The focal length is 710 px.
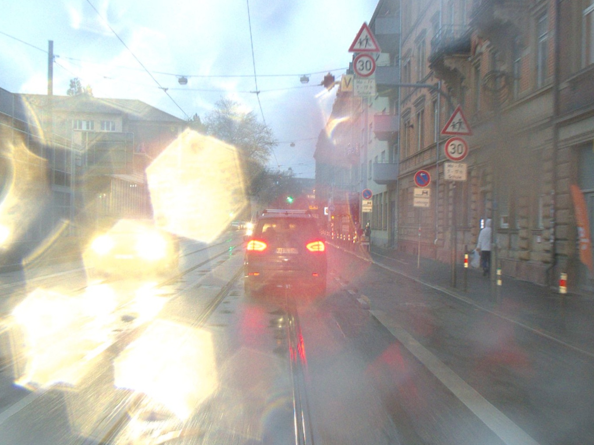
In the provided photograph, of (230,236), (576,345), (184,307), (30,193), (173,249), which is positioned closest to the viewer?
(576,345)

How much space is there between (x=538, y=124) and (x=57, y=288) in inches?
470

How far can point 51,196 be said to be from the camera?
38.7 metres

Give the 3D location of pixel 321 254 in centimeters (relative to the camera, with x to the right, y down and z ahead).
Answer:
(52, 65, 1480)

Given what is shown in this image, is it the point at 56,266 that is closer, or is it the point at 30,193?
the point at 56,266

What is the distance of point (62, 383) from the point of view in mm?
6594

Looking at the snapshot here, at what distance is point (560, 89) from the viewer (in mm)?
17219

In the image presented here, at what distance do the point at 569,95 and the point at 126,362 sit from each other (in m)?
13.6

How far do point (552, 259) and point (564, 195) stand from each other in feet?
5.39

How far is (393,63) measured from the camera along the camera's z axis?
58.5 feet

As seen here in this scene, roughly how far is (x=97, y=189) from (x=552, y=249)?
3409cm

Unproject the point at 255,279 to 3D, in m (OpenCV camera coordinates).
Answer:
(-0.87, 1.14, 14.71)

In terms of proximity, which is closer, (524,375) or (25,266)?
(524,375)

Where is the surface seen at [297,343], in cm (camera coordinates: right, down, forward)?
(1, 239, 1467)

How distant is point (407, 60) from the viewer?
699 inches

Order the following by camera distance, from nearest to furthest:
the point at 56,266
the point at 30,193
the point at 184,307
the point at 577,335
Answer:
the point at 577,335
the point at 184,307
the point at 56,266
the point at 30,193

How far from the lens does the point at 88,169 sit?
46.0 m

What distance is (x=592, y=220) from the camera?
53.5ft

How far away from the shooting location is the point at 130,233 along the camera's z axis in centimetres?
2006

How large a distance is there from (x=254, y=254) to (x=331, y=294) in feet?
5.86

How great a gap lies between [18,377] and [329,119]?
12.5 meters

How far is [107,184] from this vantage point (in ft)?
151
